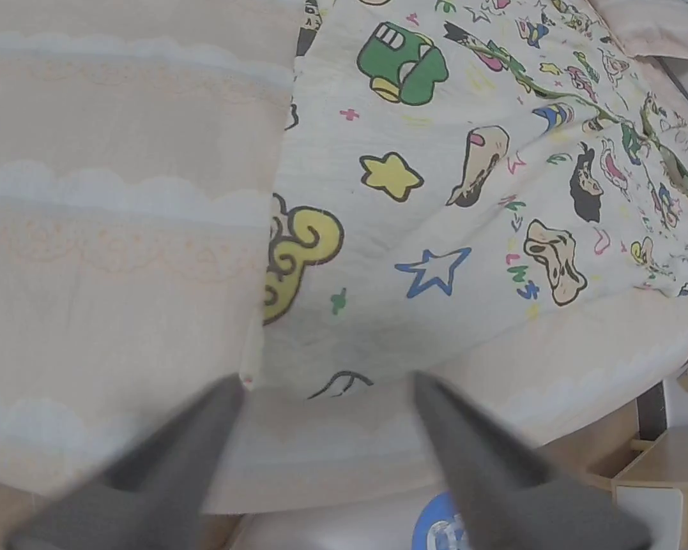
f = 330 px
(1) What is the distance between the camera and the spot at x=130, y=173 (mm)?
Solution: 99
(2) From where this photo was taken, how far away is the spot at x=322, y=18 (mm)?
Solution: 153
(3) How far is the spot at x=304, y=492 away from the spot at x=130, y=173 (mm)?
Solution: 124
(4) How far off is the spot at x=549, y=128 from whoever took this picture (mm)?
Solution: 186
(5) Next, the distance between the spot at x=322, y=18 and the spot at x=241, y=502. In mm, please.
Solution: 228
